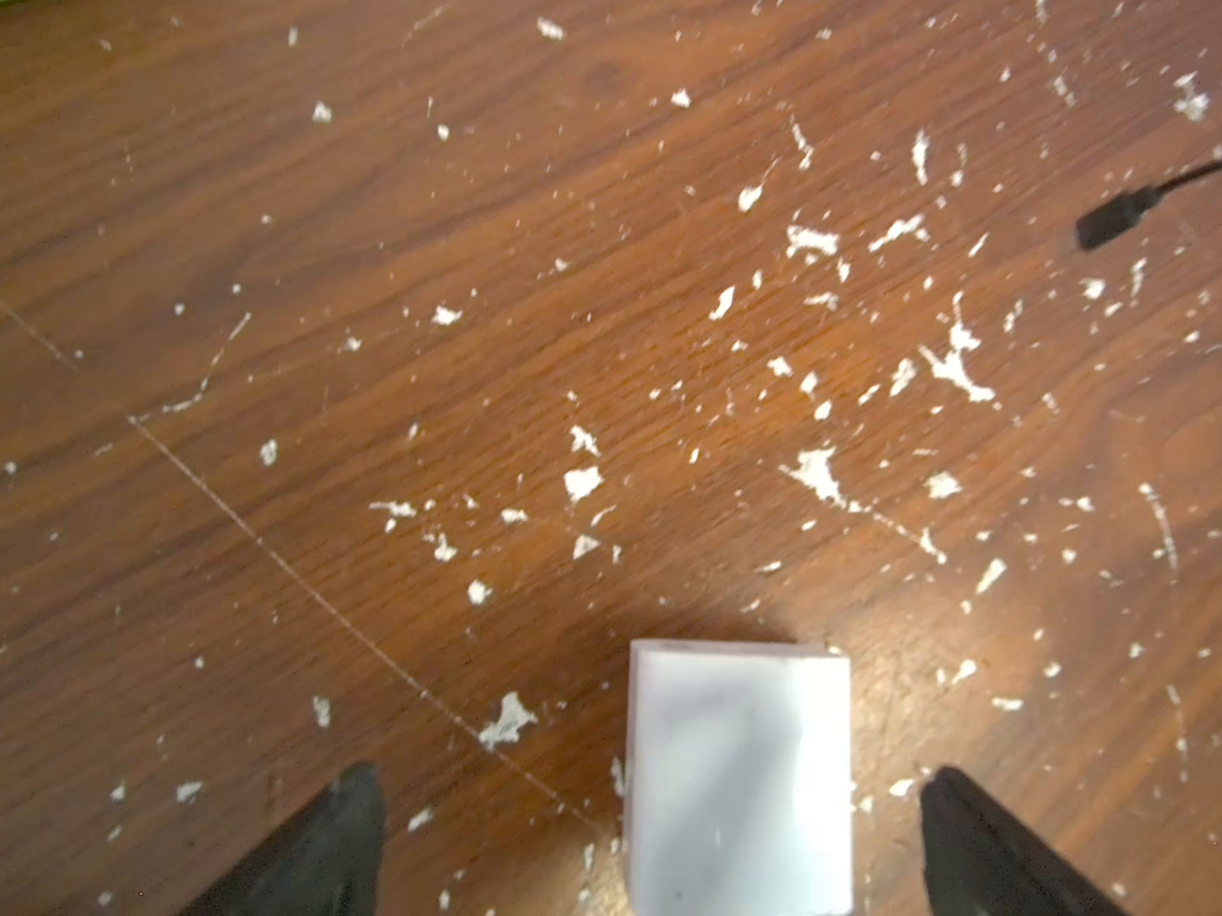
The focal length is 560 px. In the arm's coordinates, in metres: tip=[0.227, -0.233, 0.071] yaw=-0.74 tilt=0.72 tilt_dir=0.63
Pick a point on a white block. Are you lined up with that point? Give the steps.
White block: at (741, 784)
Spot straight below the gripper: (627, 743)
Offset right in the image ≈ 0.024 m
Offset up in the image ≈ -0.007 m
Image right, in the arm's axes = (cos(yaw), sin(yaw)) = (cos(-0.74), sin(-0.74)) = (0.738, -0.674)
Image up, in the arm's axes = (-sin(yaw), cos(yaw)) = (0.674, 0.738)
Move = offset right × image right + offset up × image up = 0.024 × (0.738, -0.674) + (-0.007) × (0.674, 0.738) = (0.013, -0.021) m
New position = tip + move = (0.227, -0.233) + (0.013, -0.021) = (0.240, -0.254) m
Length of the move = √(0.013² + (-0.021)²) = 0.025 m
Lined up (within 0.02 m)? 0.025 ≥ 0.02, so no
